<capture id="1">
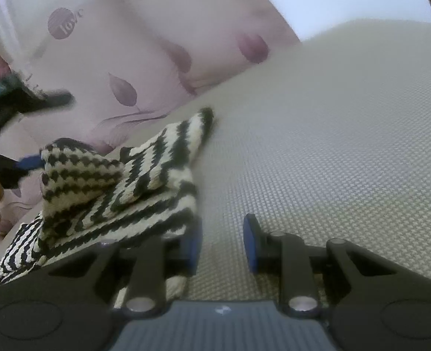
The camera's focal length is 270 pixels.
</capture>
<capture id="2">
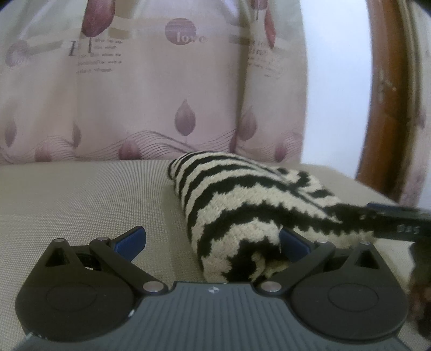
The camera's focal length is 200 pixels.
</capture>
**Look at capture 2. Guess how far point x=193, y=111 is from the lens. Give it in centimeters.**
49.1cm

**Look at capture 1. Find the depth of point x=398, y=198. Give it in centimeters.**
12.7cm

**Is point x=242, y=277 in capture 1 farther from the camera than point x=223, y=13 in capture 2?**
no

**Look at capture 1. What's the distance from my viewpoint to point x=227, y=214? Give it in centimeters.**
20.3cm

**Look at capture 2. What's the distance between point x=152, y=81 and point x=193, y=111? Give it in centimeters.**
13.0cm

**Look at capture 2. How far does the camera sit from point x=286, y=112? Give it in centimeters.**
54.6cm

